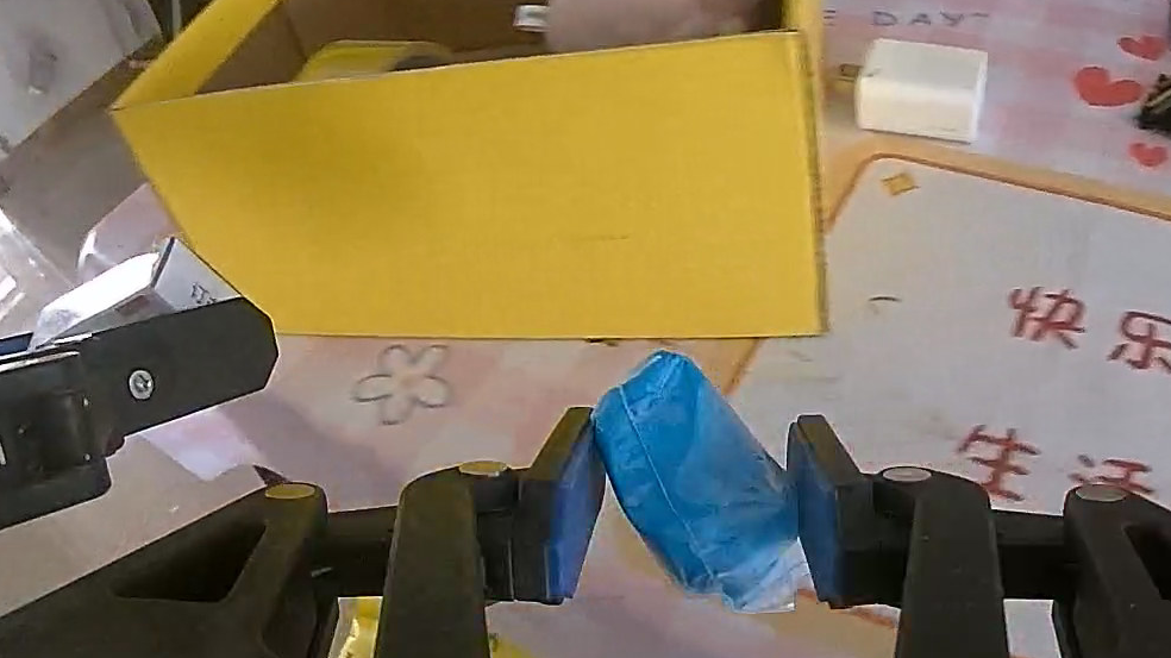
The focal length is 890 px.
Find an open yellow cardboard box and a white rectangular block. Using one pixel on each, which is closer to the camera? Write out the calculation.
Open yellow cardboard box: pixel (532, 173), depth: about 26.3 cm
White rectangular block: pixel (921, 89), depth: about 36.1 cm
Comparison: 26.3 < 36.1
Answer: open yellow cardboard box
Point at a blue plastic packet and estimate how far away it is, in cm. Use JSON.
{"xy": [699, 494], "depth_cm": 12.4}
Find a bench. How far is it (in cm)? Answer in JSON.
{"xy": [1139, 387], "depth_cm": 26.3}
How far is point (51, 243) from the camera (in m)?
1.787
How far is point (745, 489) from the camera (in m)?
0.126
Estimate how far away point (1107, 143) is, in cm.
35.5
